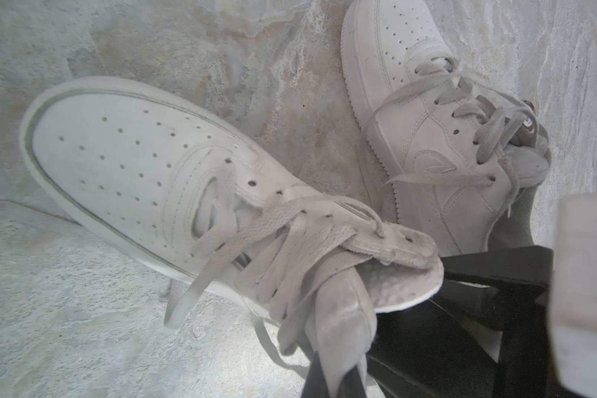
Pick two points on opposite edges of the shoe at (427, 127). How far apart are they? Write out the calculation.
Actual span: about 18.8 cm
Endpoints: (341, 39), (509, 211)
Span in pixels = sqrt((509 - 341)^2 + (211 - 39)^2) = 240 px
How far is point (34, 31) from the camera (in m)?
0.147
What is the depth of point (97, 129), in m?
0.143
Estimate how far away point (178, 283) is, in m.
0.179
